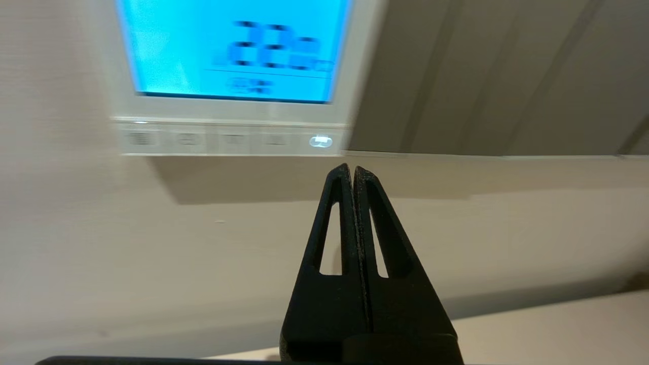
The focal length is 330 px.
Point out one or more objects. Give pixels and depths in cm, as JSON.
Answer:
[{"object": "panel", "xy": [233, 108], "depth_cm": 12.2}, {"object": "thermostat button", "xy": [320, 141], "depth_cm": 14.0}, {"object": "buttons", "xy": [203, 139], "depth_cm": 12.7}]

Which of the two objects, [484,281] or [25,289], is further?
[484,281]

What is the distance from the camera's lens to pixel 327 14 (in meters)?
0.108

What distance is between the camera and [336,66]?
0.120 metres

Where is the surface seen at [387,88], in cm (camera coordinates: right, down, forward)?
(2.5, -3.9, 13.1)

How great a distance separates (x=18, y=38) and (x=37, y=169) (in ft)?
0.184

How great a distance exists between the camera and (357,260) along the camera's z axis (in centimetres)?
8.7

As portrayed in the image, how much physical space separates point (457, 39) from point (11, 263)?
238 mm

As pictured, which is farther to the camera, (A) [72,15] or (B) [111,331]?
(B) [111,331]

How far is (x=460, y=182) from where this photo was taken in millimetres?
203

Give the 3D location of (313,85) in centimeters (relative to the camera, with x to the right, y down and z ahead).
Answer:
(-0.5, -3.8, 12.3)

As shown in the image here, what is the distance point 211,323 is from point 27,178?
0.163 meters

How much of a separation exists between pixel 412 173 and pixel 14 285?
23.0cm

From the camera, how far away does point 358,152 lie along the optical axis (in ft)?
0.491

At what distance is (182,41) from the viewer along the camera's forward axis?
0.104 meters

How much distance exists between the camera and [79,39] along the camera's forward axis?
109 millimetres

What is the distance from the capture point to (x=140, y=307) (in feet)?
0.723

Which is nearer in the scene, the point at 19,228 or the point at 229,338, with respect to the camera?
the point at 19,228
